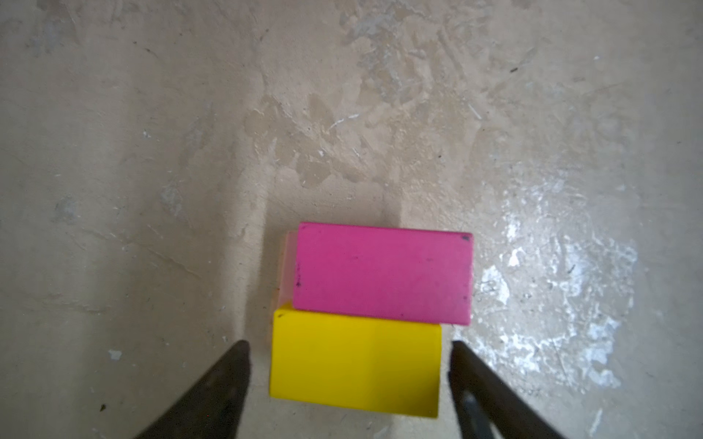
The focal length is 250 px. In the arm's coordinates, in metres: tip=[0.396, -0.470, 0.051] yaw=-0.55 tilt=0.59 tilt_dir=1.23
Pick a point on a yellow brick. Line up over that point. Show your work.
Yellow brick: at (355, 365)
Going straight down, the gripper lands at: (347, 359)
Error right in the picture: about 0.004 m
Error up in the picture: about 0.003 m
Picture right, in the arm's axes = (cos(yaw), sin(yaw)) = (cos(-0.55), sin(-0.55)) = (0.853, -0.523)
Picture up, in the arm's axes = (-sin(yaw), cos(yaw)) = (0.523, 0.853)
Move = error right * picture right + error up * picture up = 0.004 * (0.853, -0.523) + 0.003 * (0.523, 0.853) = (0.005, 0.000) m
Target = tip + move = (0.396, -0.470) + (0.005, 0.000) = (0.401, -0.470) m
Distance to move = sqrt(0.005^2 + 0.000^2) = 0.005 m
Lined up already (within 0.02 m)? 0.005 < 0.02, so yes
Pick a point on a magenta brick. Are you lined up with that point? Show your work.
Magenta brick: at (382, 273)
Going straight down, the gripper lands at: (347, 359)
Error right in the picture: about 0.013 m
Error up in the picture: about 0.032 m
Picture right, in the arm's axes = (cos(yaw), sin(yaw)) = (cos(-0.55), sin(-0.55)) = (0.853, -0.523)
Picture up, in the arm's axes = (-sin(yaw), cos(yaw)) = (0.523, 0.853)
Move = error right * picture right + error up * picture up = 0.013 * (0.853, -0.523) + 0.032 * (0.523, 0.853) = (0.028, 0.020) m
Target = tip + move = (0.396, -0.470) + (0.028, 0.020) = (0.424, -0.450) m
Distance to move = sqrt(0.028^2 + 0.020^2) = 0.034 m
Lined up (within 0.02 m)? 0.034 >= 0.02, so no
